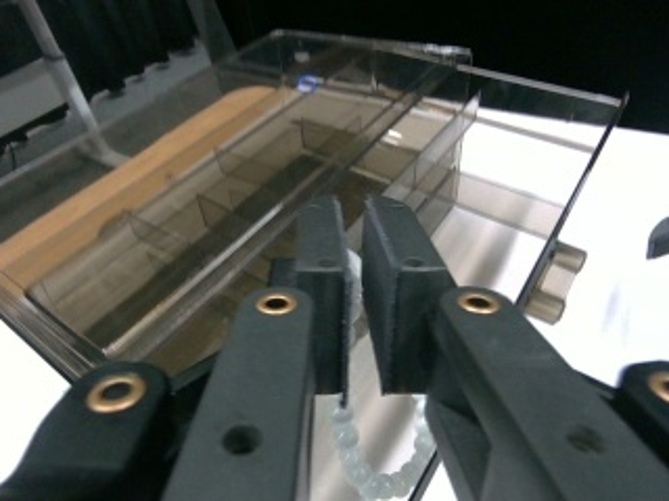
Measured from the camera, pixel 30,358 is 25.0 cm away.
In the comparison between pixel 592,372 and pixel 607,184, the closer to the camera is pixel 592,372.
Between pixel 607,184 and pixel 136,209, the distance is 30.4 cm.
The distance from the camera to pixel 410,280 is 8.0 cm.
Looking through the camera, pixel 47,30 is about 140.7 cm away.
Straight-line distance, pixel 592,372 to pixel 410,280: 18.2 cm.
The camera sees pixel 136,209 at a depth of 24.6 cm.
